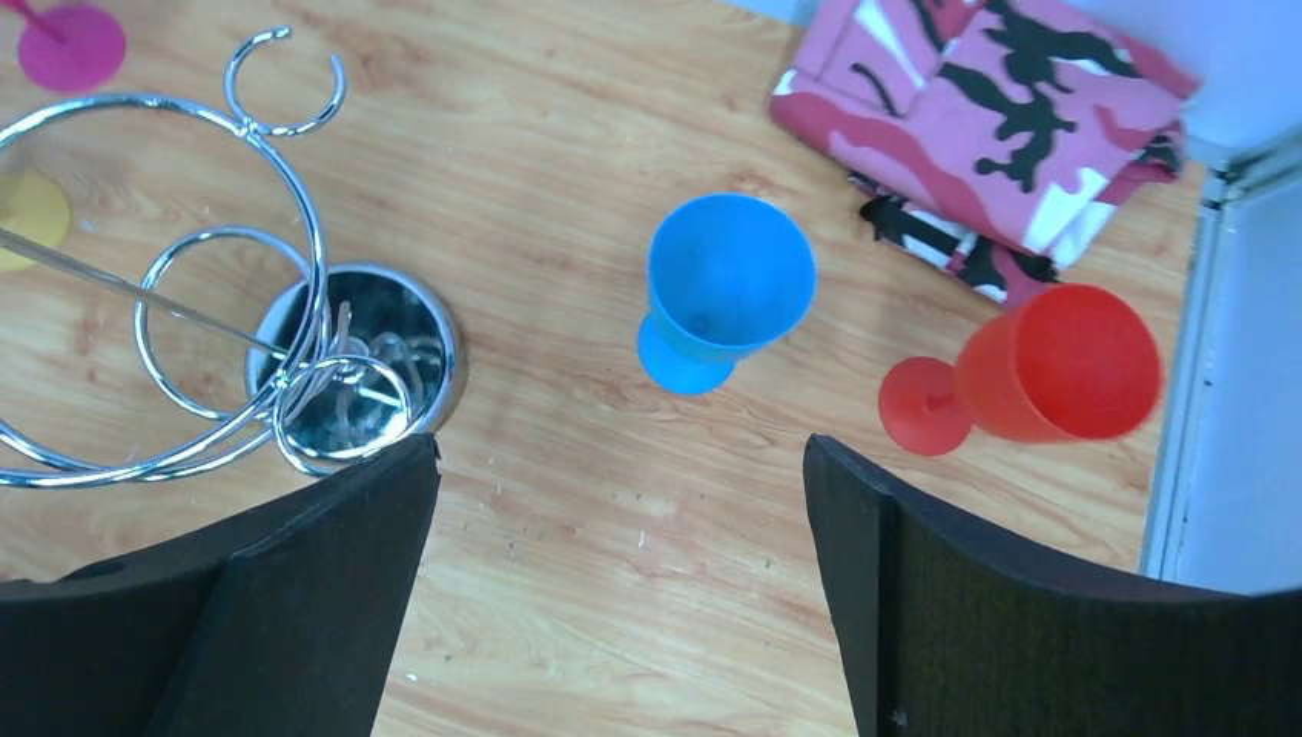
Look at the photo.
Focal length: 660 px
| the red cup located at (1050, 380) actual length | 181 mm |
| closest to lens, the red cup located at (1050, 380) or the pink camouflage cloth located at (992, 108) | the red cup |
